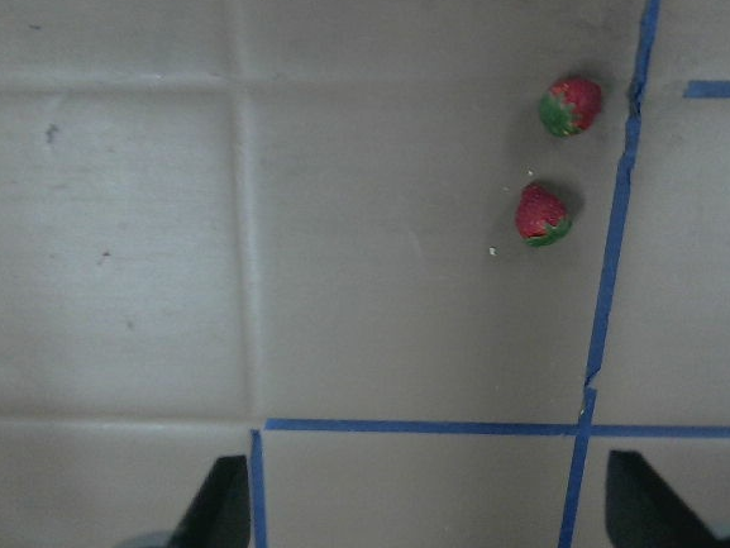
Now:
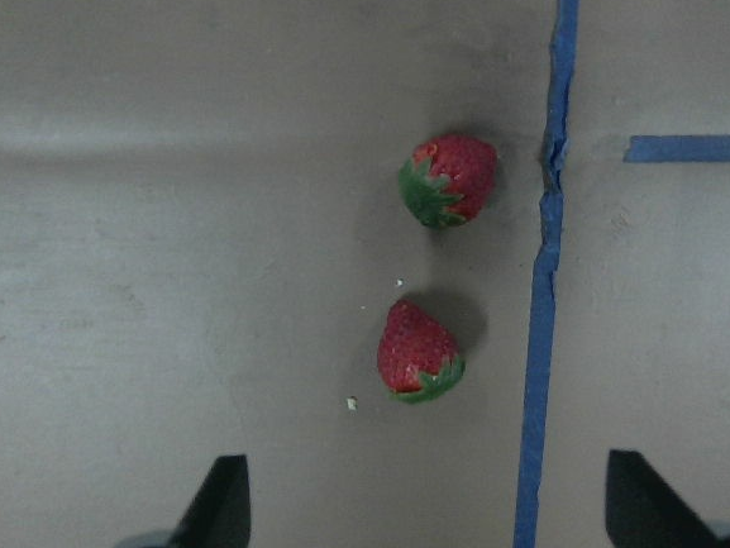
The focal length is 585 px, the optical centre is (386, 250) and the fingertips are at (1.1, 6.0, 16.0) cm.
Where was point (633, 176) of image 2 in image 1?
[688, 107]
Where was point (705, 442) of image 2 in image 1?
[724, 287]
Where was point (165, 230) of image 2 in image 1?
[386, 137]
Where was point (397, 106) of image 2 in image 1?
[540, 59]
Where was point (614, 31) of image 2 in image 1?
[682, 12]
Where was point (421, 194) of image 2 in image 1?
[556, 114]
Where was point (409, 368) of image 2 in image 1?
[538, 222]
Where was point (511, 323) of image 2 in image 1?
[600, 201]
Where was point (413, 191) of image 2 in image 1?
[550, 113]
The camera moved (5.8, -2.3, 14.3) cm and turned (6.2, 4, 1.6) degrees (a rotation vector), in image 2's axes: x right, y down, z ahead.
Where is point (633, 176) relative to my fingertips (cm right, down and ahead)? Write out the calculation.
Match in image 1: (688, 107)
Lens distortion: small
Without the rotation = (688, 107) rotated by (-6.2, -4, -1.6) degrees = (629, 169)
Shift in y = 169 − 176 = -7 px, too small to triangulate
Depth ≈ 22.6 cm
Right of the camera = (x − centre x) × depth / focal length = (633 − 386) × 22.6 / 585 = 9.5 cm
Down from the camera = (y − centre y) × depth / focal length = (176 − 250) × 22.6 / 585 = -2.9 cm
Offset = (right, down, depth) − fingertips = (9.5, -2.9, 22.6) − (1.1, 6.0, 16.0) = (8.4, -8.9, 6.6) cm
If I closed now, would that point be between the fingertips? no
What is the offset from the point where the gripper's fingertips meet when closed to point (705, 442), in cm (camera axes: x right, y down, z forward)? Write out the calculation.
Match in image 1: (724, 287)
Lens distortion: small
Without the rotation = (724, 287) rotated by (-6.2, -4, -1.6) degrees = (677, 340)
Shift in y = 340 − 442 = -102 px
Pixels from centre = 340 − 250 = 90 px
Depth = (focal length × move down − pixels from centre × move ahead) / shift = (585 × (-2.3) − 90 × 14.3) / (-102) = (-1345.5 − 1287) / (-102) = -2632.5 / (-102) = 25.8 cm
Right of the camera = (x − centre x) × depth / focal length = (705 − 386) × 25.8 / 585 = 14.1 cm
Down from the camera = (y − centre y) × depth / focal length = (442 − 250) × 25.8 / 585 = 8.5 cm
Offset = (right, down, depth) − fingertips = (14.1, 8.5, 25.8) − (1.1, 6.0, 16.0) = (13.0, 2.5, 9.8) cm
If I closed now, would that point be between the fingertips? no
